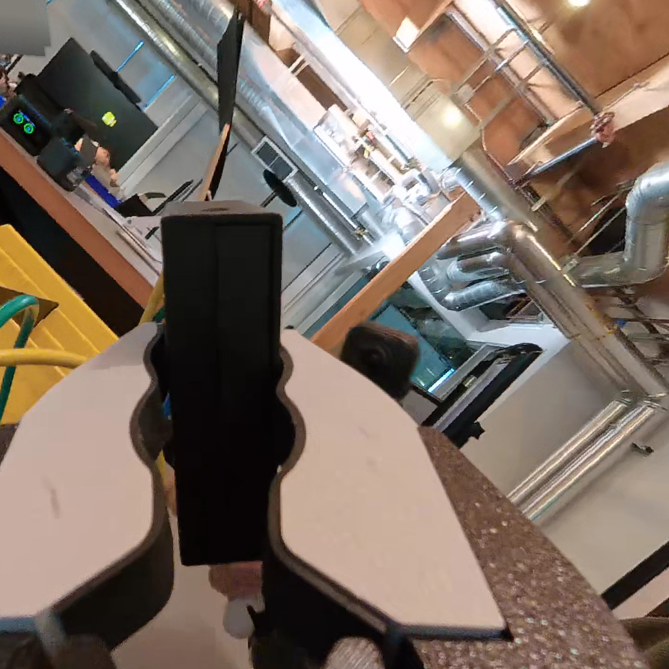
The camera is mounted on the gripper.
1. i need the depth for point column 617, row 219
It's about 4.0 m away.
2. Is point column 475, row 44 nearer to the point the photo was taken from than point column 581, row 141?
no
3. Now find how far point column 518, row 314 is from point column 155, row 476.
My estimate is 5.6 m.
4. Is point column 155, row 476 farther from the camera than point column 518, row 314, or is it the other way around?
It would be point column 518, row 314.
5. What depth does the camera see point column 353, row 415 at?
Around 0.1 m.
6. How far would I have to move to get from point column 475, row 44 to point column 617, row 219 in a straight line?
Approximately 1.6 m.
7. Work out how far point column 599, row 353 is from the camera's viewpoint.
Close to 4.0 m.
8. I need the actual distance from point column 581, row 141 to point column 599, row 353, not the on-screen one.
Looks like 1.4 m.
